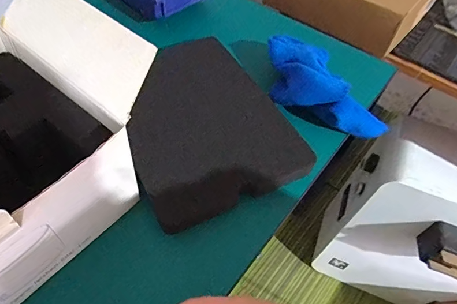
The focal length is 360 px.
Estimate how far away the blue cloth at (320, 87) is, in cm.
49.8
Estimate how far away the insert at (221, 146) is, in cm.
46.2
